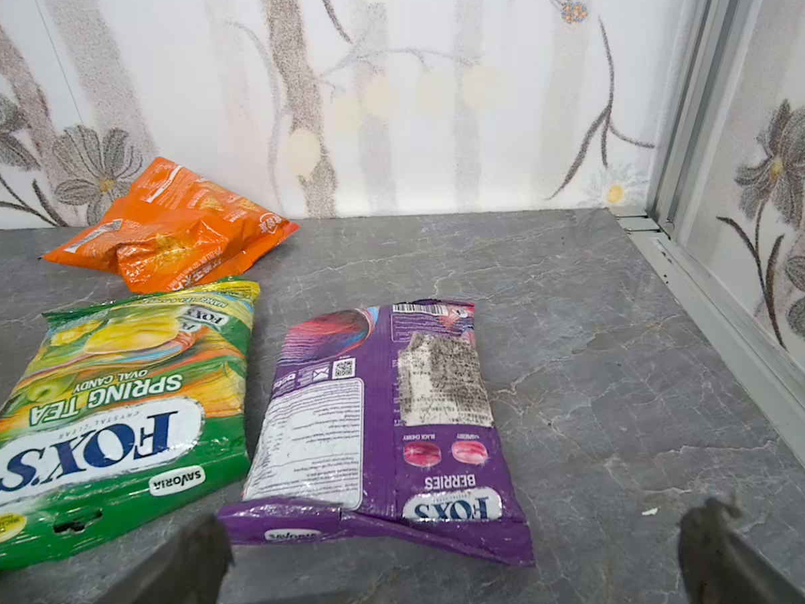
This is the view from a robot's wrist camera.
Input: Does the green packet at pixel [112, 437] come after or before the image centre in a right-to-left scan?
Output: After
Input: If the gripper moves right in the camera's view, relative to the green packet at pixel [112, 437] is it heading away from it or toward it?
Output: Away from it
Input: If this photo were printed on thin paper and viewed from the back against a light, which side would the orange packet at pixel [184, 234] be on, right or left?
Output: Right
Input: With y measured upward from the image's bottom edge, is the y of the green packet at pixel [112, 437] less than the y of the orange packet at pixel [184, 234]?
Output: Yes
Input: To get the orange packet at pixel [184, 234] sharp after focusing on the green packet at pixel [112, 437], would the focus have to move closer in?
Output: No
